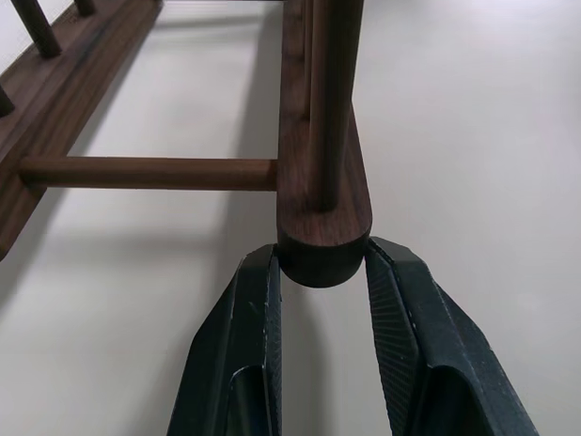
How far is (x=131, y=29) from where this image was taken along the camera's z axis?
20.4cm

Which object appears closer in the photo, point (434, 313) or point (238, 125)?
point (434, 313)

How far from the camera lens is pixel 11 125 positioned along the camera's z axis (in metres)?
0.128

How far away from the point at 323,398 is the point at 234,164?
0.247 feet

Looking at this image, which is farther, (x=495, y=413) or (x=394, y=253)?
(x=394, y=253)

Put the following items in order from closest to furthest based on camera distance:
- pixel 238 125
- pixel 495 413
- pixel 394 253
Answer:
1. pixel 495 413
2. pixel 394 253
3. pixel 238 125

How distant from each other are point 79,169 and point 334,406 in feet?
0.357

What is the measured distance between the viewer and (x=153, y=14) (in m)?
0.240

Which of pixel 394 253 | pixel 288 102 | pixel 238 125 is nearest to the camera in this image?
pixel 394 253

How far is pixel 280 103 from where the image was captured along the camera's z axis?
0.396 feet

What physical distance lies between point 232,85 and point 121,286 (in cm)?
12.8

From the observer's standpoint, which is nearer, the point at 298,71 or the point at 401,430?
the point at 401,430

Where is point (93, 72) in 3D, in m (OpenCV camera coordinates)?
(-0.089, -0.066, 0.166)

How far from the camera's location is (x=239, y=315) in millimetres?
71

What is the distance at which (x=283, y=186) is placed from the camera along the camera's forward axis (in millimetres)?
99

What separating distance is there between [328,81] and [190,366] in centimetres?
5.6

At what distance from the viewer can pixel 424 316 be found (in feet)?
0.217

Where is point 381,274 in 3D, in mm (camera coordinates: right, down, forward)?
(20, 13, 82)

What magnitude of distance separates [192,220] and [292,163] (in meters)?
0.065

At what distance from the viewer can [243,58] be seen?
0.743ft

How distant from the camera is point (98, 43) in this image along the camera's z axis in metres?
0.174

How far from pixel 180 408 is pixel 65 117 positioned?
13.3 cm

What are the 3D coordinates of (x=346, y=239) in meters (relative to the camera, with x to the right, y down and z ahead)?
(0.013, 0.005, 0.086)
